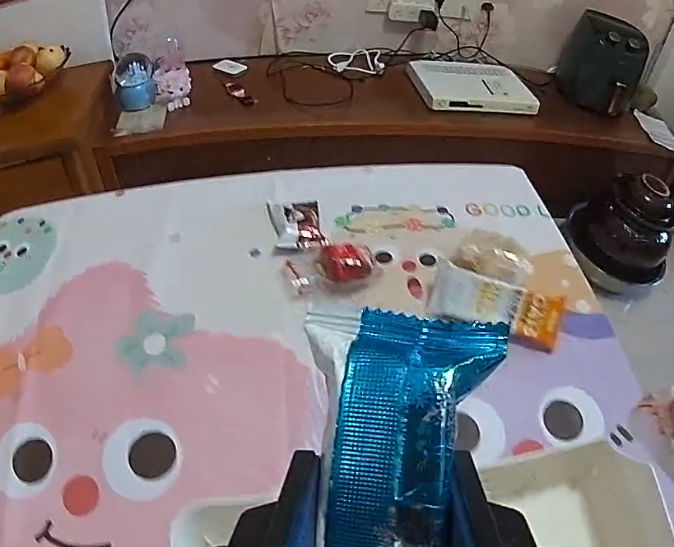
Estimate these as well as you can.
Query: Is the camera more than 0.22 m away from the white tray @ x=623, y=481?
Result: Yes.
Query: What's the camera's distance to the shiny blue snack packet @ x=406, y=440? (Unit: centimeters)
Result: 10.0
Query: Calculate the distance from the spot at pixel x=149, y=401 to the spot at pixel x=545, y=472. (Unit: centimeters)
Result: 31.3
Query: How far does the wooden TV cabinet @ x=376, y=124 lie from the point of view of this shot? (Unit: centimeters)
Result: 120.3
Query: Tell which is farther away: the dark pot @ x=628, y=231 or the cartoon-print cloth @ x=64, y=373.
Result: dark pot
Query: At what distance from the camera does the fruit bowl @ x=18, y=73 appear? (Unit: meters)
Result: 0.976
